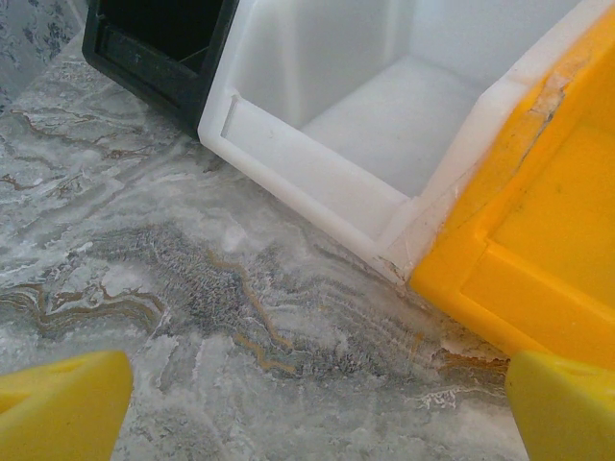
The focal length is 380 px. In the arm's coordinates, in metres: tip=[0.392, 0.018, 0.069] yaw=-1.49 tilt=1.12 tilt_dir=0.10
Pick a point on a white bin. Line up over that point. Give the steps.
White bin: at (342, 100)
Spot straight below the gripper: (321, 421)
Gap right in the image ~ 0.015 m
Gap up in the image ~ 0.188 m
Image right, in the arm's axes = (cos(yaw), sin(yaw)) = (cos(-1.49), sin(-1.49)) = (0.081, -0.997)
Image up, in the arm's axes = (-sin(yaw), cos(yaw)) = (0.997, 0.081)
Move = gap right * image right + gap up * image up = 0.015 * (0.081, -0.997) + 0.188 * (0.997, 0.081) = (0.189, 0.000) m
Target = tip + move = (0.392, 0.018) + (0.189, 0.000) = (0.581, 0.018) m
Distance to move = sqrt(0.189**2 + 0.000**2) = 0.189 m
Lined up before moving (within 0.02 m)? 0.189 >= 0.02, so no
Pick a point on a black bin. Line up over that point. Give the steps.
Black bin: at (129, 47)
Spot straight below the gripper: (321, 421)
Gap right in the image ~ -0.108 m
Gap up in the image ~ 0.183 m
Image right, in the arm's axes = (cos(yaw), sin(yaw)) = (cos(-1.49), sin(-1.49)) = (0.081, -0.997)
Image up, in the arm's axes = (-sin(yaw), cos(yaw)) = (0.997, 0.081)
Move = gap right * image right + gap up * image up = -0.108 * (0.081, -0.997) + 0.183 * (0.997, 0.081) = (0.174, 0.122) m
Target = tip + move = (0.392, 0.018) + (0.174, 0.122) = (0.566, 0.140) m
Distance to move = sqrt(0.174**2 + 0.122**2) = 0.213 m
Lined up before moving (within 0.02 m)? 0.213 >= 0.02, so no
